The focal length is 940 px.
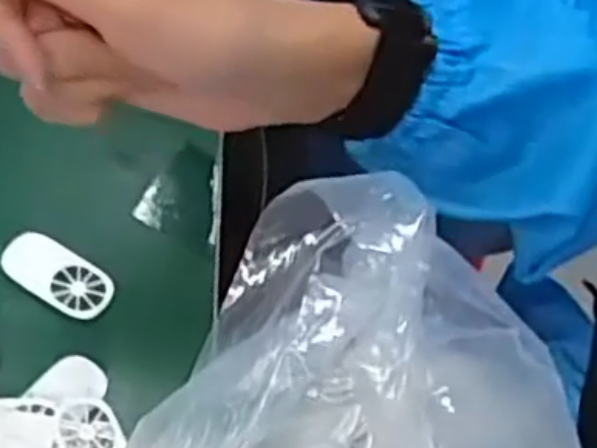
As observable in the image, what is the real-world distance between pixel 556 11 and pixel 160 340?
23.1 cm

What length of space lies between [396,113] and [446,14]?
45mm

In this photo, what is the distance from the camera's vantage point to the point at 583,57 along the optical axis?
15.73 inches

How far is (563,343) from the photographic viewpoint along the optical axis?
0.54m

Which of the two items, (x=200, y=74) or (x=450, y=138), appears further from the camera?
(x=450, y=138)

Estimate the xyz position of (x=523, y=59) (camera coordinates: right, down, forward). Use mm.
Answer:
(92, -67, 397)

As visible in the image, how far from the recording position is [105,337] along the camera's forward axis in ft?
1.45

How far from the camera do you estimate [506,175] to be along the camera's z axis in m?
0.43

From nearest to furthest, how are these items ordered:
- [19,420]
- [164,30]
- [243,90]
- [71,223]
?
[164,30] → [243,90] → [19,420] → [71,223]

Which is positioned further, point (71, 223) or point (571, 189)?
point (71, 223)

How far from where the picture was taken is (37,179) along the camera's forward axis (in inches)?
18.99

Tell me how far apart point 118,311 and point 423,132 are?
0.549 ft

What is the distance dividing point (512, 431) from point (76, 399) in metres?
0.20

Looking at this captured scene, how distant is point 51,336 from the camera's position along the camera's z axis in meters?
0.44

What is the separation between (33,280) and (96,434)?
0.09 meters

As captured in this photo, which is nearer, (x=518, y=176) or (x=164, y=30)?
(x=164, y=30)

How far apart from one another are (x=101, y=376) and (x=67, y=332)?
3.0cm

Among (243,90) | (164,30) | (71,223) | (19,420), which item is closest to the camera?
(164,30)

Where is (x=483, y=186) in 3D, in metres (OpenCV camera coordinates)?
(0.084, -0.017, 0.437)

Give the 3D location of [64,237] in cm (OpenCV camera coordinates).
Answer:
(-11.9, 0.7, 46.9)

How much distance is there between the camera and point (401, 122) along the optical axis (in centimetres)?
40.5

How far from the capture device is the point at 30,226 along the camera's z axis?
1.538ft

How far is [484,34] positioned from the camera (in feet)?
1.31
